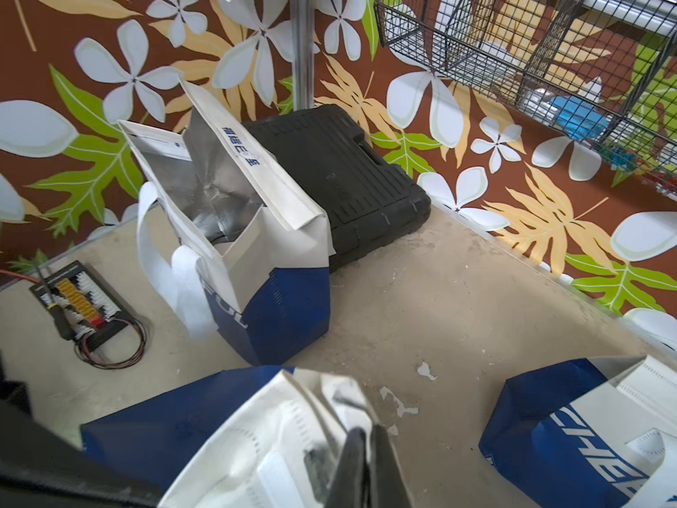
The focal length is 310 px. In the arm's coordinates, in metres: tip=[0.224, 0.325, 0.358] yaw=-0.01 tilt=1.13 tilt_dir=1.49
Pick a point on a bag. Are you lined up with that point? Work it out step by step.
Bag: at (645, 455)
Where the gripper would land if it went straight down: (321, 503)
Offset right in the image ≈ 0.263 m
Offset up in the image ≈ 0.028 m
Image right, in the arm's axes = (cos(yaw), sin(yaw)) = (cos(-0.01), sin(-0.01)) = (1.000, -0.010)
Image up, in the arm's axes = (-sin(yaw), cos(yaw)) = (0.010, 1.000)
Move = offset right × image right + offset up × image up = 0.263 × (1.000, -0.010) + 0.028 × (0.010, 1.000) = (0.263, 0.025) m
New position = tip + move = (0.224, 0.325) + (0.263, 0.025) = (0.487, 0.350) m
Distance to move = √(0.263² + 0.025²) = 0.264 m
Lined up (within 0.02 m)? 0.264 ≥ 0.02, so no
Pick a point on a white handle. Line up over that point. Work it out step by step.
White handle: at (194, 313)
Where the gripper would land if it went straight down: (321, 503)
Offset right in the image ≈ -0.145 m
Offset up in the image ≈ 0.135 m
Image right, in the arm's axes = (cos(yaw), sin(yaw)) = (cos(-0.01), sin(-0.01)) = (1.000, -0.010)
Image up, in the arm's axes = (-sin(yaw), cos(yaw)) = (0.010, 1.000)
Move = offset right × image right + offset up × image up = -0.145 × (1.000, -0.010) + 0.135 × (0.010, 1.000) = (-0.144, 0.136) m
New position = tip + move = (0.224, 0.325) + (-0.144, 0.136) = (0.080, 0.461) m
Distance to move = √((-0.144)² + 0.136²) = 0.198 m
Lined up before moving (within 0.02 m)? 0.198 ≥ 0.02, so no
